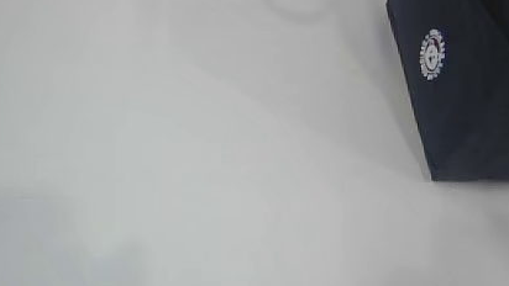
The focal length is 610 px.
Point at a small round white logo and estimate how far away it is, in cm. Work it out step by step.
Location: (431, 51)
Edge pixels: (433, 30), (433, 79)
Apparent size = 79 - 30 = 49 px
Actual size ≈ 3.3 cm
Depth = focal length × actual size / apparent size = 610 × 3.3 / 49 = 41.1 cm
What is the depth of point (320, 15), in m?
0.545
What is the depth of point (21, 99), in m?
0.474
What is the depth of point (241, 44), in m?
0.519
